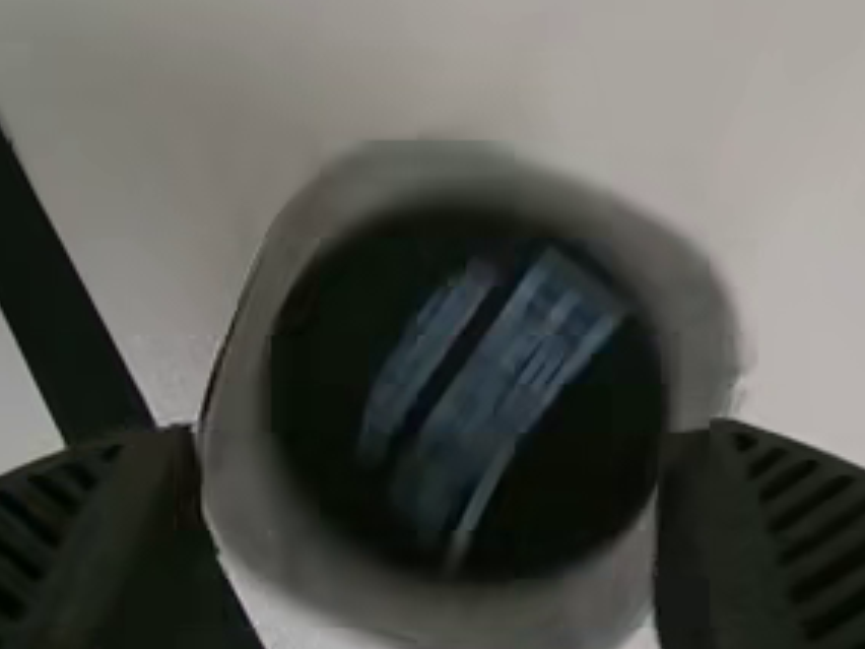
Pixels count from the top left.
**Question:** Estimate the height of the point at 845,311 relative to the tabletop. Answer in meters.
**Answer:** Its height is 0.000 m.

